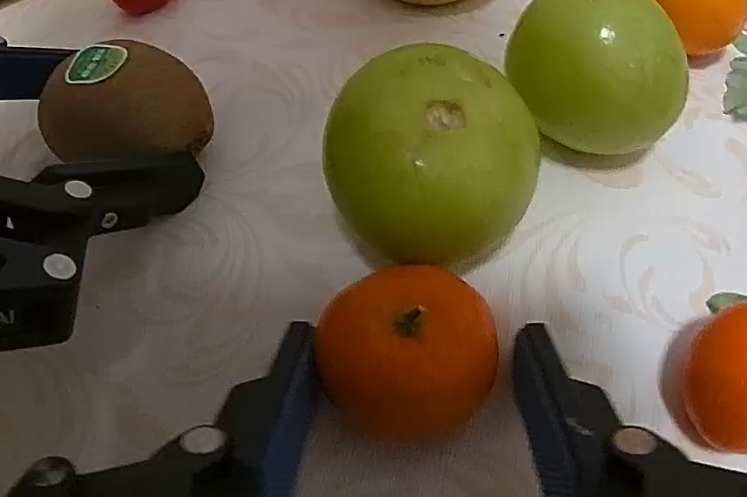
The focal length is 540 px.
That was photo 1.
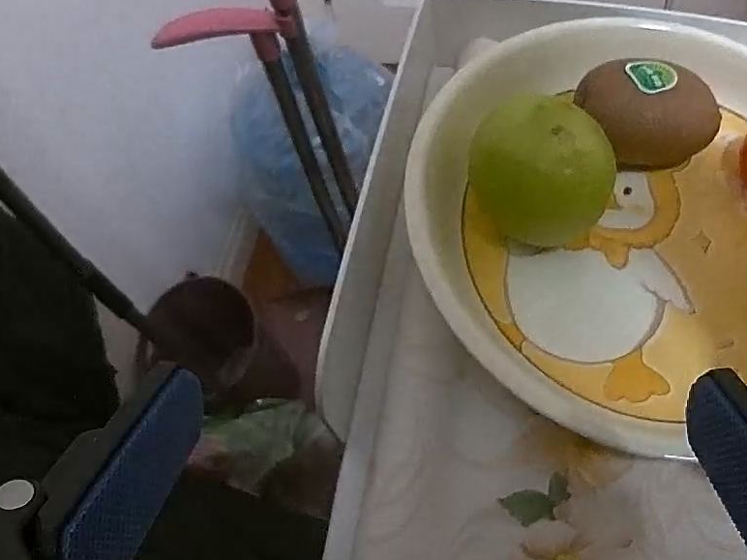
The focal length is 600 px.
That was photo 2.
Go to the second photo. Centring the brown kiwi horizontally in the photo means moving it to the left.
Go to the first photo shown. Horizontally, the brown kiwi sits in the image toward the left.
